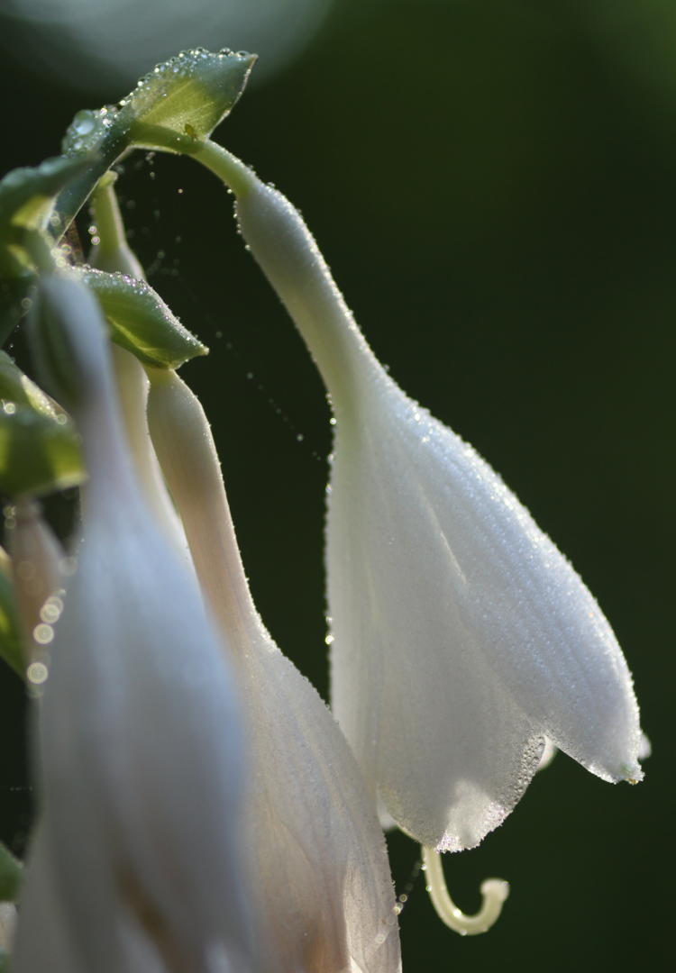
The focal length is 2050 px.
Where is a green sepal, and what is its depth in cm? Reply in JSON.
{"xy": [154, 117], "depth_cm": 13.0}
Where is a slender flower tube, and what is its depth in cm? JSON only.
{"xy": [434, 586], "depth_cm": 12.6}
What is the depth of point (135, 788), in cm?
9.6
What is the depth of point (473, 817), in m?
0.122
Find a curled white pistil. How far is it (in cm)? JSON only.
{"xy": [449, 906], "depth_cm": 13.5}
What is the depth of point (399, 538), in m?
0.128
